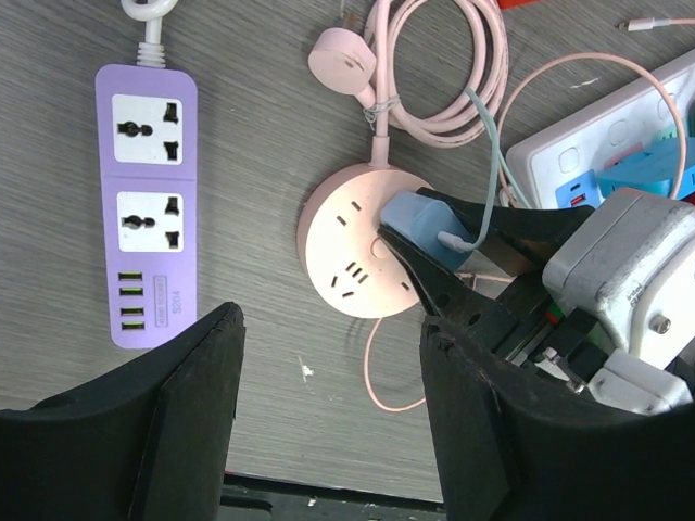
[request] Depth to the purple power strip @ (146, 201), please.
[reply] Approximately 25.3 cm
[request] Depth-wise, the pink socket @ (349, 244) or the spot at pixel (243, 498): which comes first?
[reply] The pink socket @ (349, 244)
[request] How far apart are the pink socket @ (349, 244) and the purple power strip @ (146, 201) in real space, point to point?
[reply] Approximately 12.1 cm
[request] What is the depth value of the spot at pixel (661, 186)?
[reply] Approximately 28.3 cm
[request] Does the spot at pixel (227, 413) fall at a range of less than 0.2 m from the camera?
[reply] Yes
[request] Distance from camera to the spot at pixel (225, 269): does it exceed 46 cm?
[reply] No
